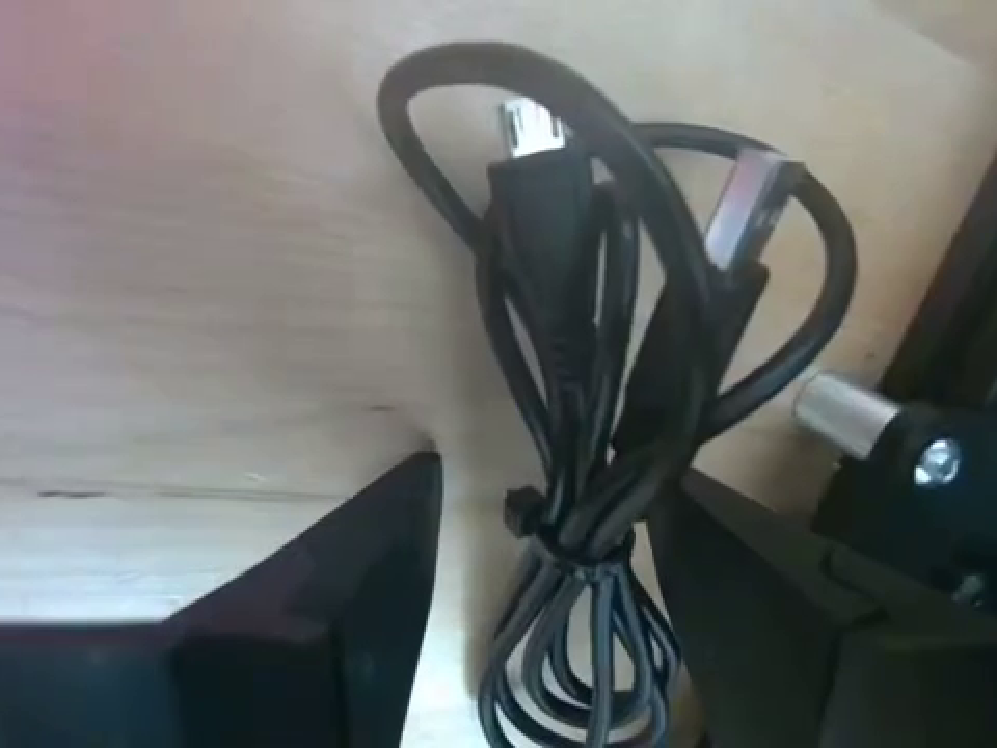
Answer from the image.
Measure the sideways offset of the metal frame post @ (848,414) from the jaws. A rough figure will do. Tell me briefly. It comes to 57 millimetres to the right.
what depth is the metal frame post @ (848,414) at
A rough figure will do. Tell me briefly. Maybe 124 millimetres.
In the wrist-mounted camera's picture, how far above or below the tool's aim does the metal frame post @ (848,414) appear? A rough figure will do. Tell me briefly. 5 millimetres up in the tool frame.
